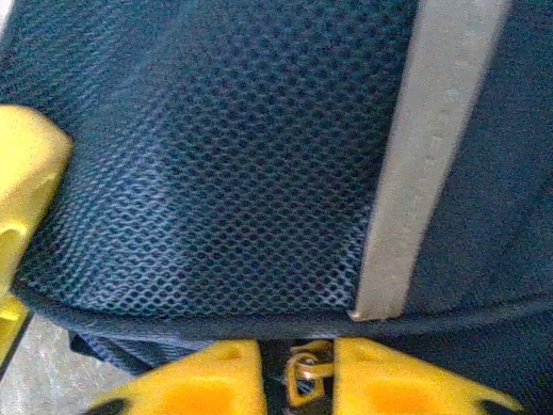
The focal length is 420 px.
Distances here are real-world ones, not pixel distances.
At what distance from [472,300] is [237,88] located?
0.069m

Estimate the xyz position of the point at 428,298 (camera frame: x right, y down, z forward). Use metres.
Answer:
(0.034, 0.020, 0.092)

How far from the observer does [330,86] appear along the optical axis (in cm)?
7.3

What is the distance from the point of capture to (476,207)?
0.085m

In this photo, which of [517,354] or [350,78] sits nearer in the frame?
[350,78]

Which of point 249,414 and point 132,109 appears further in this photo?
point 132,109

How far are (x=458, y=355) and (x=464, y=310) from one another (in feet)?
0.051

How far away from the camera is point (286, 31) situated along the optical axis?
7.1cm

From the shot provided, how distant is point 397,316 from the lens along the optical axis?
0.092 metres

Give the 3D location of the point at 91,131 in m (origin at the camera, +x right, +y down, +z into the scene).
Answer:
(-0.039, -0.016, 0.090)

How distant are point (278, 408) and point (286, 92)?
0.067 metres

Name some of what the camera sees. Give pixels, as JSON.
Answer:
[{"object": "grey strip", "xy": [437, 127]}, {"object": "navy mesh panel", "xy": [214, 127]}]

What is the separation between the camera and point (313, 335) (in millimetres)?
89

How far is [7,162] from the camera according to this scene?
8.2cm

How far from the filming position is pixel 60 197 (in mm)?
90

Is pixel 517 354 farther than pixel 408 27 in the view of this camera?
Yes

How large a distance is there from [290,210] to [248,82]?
2.6 cm

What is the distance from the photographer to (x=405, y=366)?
74mm
